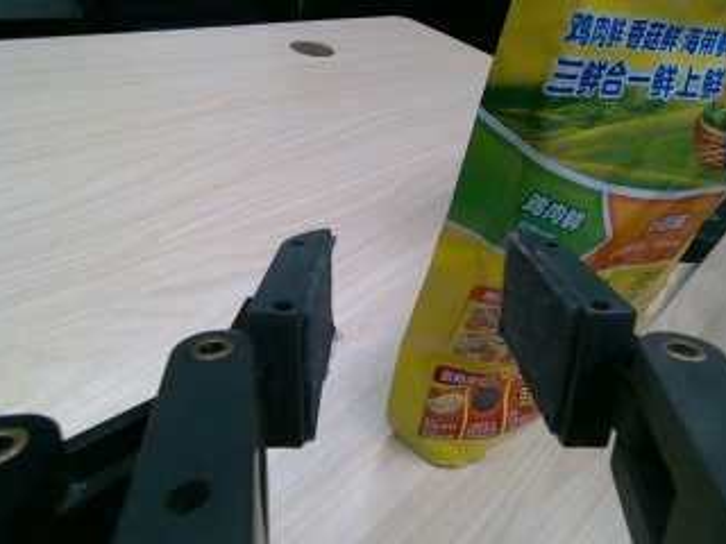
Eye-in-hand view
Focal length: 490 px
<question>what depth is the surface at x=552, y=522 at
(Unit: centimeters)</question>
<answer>I'd say 19.3 centimeters.</answer>
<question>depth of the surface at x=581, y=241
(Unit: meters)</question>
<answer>That's 0.130 meters.</answer>
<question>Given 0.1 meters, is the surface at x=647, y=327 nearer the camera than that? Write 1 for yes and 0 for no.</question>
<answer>0</answer>
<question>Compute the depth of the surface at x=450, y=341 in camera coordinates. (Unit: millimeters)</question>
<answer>It's about 161 millimeters away.</answer>
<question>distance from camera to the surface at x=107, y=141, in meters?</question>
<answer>I'd say 0.341 meters.</answer>
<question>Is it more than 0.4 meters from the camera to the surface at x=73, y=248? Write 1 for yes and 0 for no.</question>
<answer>0</answer>
